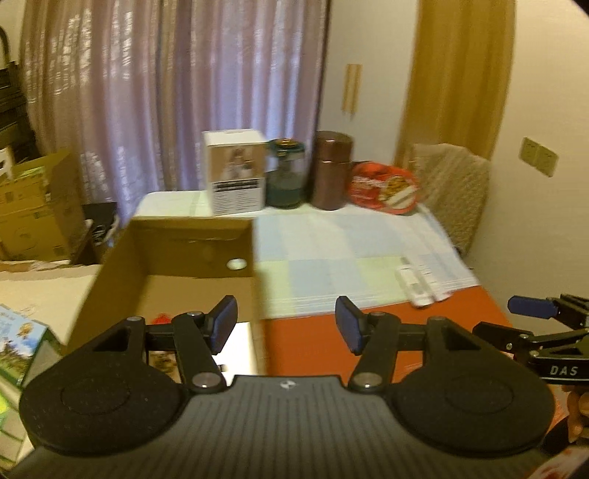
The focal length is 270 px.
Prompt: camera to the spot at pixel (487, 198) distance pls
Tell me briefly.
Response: The spot at pixel (487, 198) appears at a camera distance of 93.1 cm.

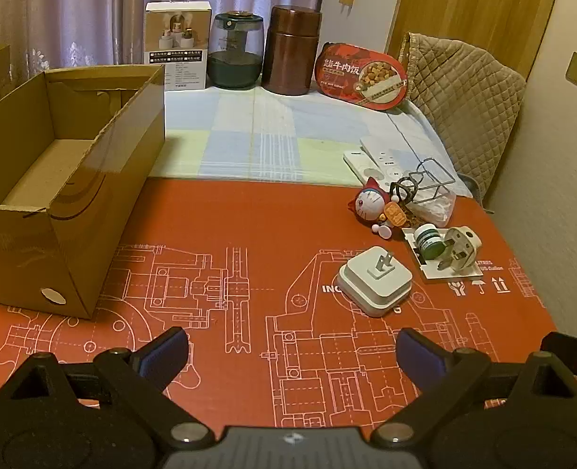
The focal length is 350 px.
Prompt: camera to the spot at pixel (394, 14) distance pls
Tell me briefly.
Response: The spot at pixel (394, 14) appears at a camera distance of 72.5 cm.

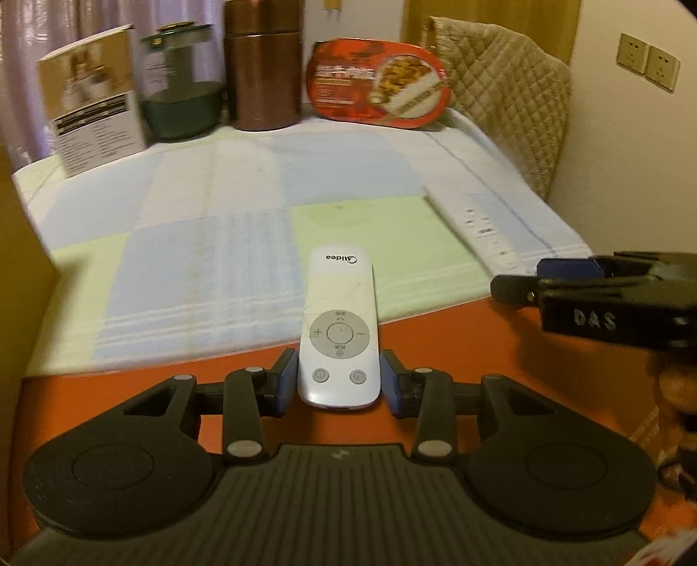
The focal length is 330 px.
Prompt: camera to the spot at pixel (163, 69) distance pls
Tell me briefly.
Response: The spot at pixel (163, 69) appears at a camera distance of 30.6 cm.

